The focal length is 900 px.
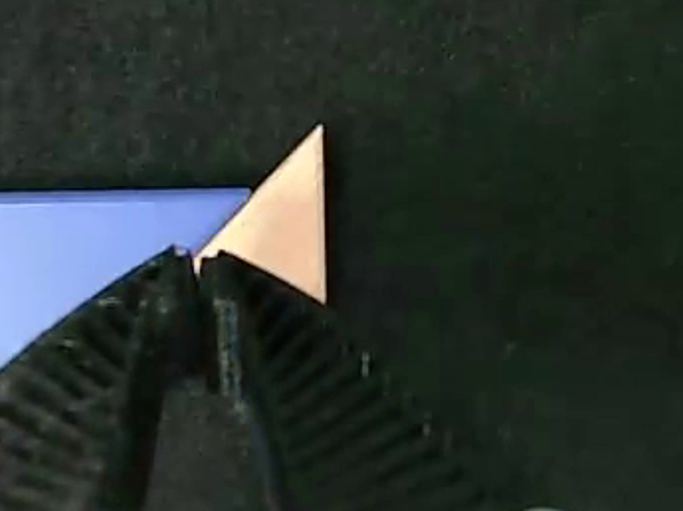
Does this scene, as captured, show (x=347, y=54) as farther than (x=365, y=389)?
Yes

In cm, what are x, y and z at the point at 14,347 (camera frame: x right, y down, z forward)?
(-5.0, 1.4, 13.8)

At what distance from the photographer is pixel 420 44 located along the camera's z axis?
141 mm

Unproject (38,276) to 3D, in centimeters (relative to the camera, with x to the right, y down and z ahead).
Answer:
(-4.7, 0.3, 13.7)

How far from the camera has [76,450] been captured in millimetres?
92

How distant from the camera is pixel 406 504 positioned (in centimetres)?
8.9

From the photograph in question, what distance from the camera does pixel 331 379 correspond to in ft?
0.348

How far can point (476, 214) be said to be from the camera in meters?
0.147

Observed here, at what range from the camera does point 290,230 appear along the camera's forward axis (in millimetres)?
139

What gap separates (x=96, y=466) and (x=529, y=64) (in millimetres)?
91

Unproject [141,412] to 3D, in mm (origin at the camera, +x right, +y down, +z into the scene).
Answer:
(-23, 18, 105)

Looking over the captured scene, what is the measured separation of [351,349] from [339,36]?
5.4cm

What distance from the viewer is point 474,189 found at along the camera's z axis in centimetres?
14.6

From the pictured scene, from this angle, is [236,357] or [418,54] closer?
[236,357]

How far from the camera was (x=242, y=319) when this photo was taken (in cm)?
11.8

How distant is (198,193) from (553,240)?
58 millimetres

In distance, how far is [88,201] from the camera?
0.444 feet

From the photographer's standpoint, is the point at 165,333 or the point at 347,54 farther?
the point at 347,54

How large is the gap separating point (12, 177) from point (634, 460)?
111 millimetres

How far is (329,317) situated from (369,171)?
0.036 metres

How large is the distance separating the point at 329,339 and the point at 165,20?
0.059 m
